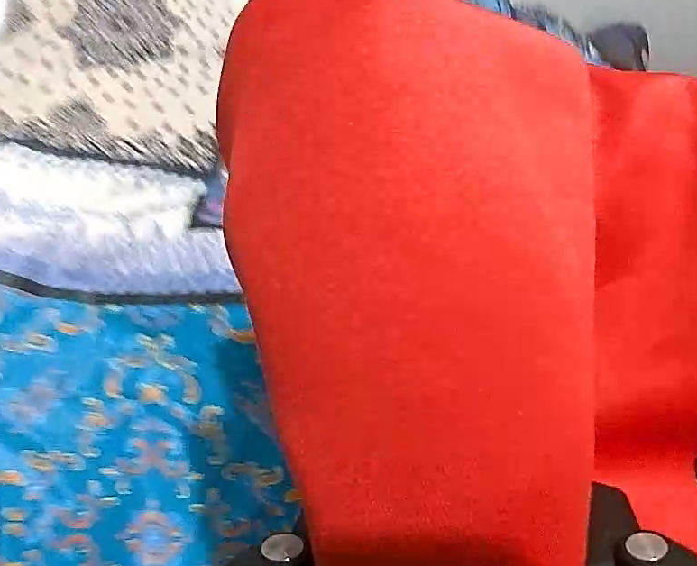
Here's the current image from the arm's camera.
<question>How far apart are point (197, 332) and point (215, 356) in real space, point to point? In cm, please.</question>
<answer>1.7 cm</answer>
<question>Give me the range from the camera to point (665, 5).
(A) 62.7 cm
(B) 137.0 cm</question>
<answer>B</answer>
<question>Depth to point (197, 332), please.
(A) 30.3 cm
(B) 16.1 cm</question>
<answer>A</answer>
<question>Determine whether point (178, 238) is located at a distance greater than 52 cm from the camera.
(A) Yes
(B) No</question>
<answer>B</answer>
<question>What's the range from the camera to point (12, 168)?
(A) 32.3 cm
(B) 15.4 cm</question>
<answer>A</answer>
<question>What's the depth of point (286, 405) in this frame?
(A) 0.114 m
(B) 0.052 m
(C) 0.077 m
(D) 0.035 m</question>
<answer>C</answer>
